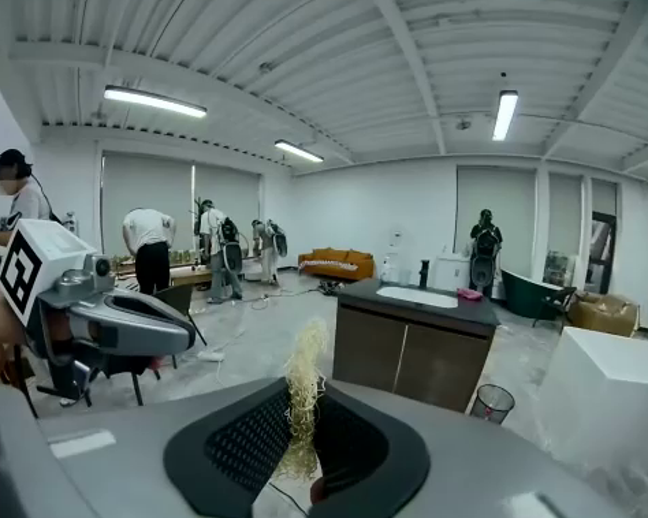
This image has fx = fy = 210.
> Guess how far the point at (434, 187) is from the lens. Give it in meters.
3.95m
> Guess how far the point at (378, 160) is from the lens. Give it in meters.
4.32m
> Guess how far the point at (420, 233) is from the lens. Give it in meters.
4.15m
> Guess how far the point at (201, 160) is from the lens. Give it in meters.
3.77m
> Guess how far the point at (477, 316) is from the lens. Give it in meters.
0.81m
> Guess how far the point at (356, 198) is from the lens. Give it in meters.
4.85m
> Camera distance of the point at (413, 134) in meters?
3.34m
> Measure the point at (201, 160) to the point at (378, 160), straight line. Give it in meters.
3.77m
